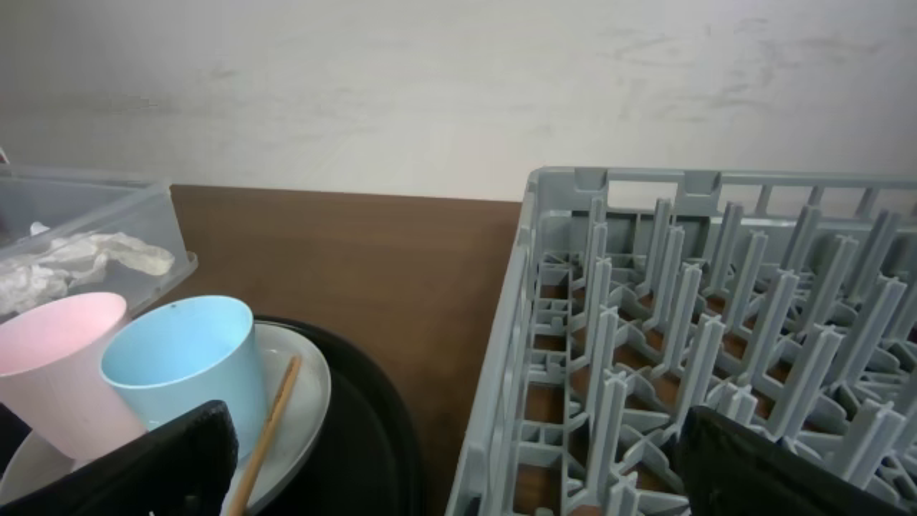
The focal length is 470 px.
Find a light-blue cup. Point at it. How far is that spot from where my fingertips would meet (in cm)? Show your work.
Where the fingertips would meet: at (453, 427), depth ~ 9.5 cm
Light-blue cup: at (179, 359), depth ~ 27.9 cm
Ahead = object depth - fingertip depth = 27.9 - 9.5 = 18.4 cm
Right of the fingertips ~ -16.6 cm
Down from the fingertips ~ 2.7 cm
Total distance = sqrt(ahead**2 + right**2 + down**2) = sqrt(18.4**2 + (-16.6)**2 + 2.7**2) = 24.9 cm
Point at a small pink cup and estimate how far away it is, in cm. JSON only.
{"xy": [55, 392], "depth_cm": 24.7}
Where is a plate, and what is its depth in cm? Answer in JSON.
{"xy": [39, 466], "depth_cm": 27.2}
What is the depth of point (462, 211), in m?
0.613
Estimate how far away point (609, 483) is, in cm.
24.2
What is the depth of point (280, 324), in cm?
38.1
